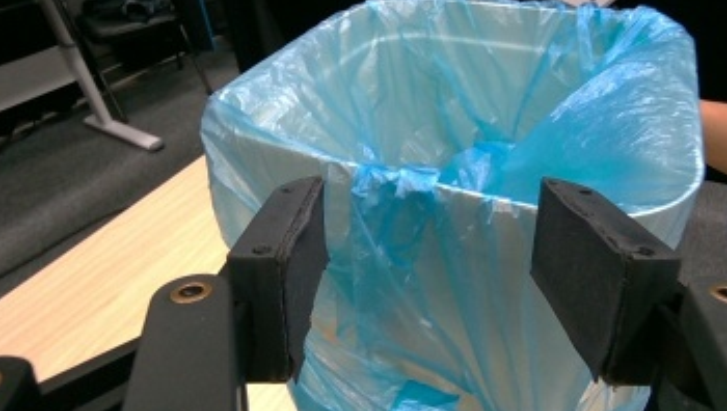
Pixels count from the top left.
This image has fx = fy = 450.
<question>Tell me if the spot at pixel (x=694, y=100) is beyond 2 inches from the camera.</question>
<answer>yes</answer>
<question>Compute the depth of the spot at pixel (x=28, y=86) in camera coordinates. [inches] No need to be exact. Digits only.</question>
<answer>73</answer>
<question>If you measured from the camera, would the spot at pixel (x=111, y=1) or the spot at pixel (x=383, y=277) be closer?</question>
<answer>spot at pixel (x=383, y=277)</answer>
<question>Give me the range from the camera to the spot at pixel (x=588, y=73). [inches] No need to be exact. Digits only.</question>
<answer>9</answer>
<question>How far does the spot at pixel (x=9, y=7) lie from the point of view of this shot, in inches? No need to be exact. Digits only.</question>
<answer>67</answer>
